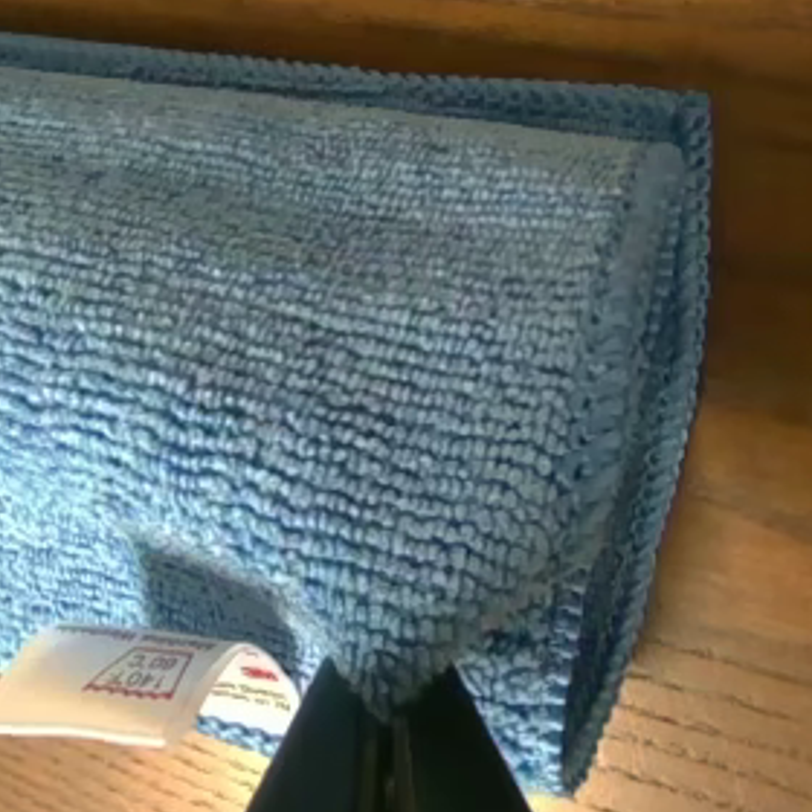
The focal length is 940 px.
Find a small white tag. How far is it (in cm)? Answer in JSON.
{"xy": [102, 682], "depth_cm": 11.8}
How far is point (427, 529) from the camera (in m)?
0.09
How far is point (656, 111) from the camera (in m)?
0.12
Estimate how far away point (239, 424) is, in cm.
9.9
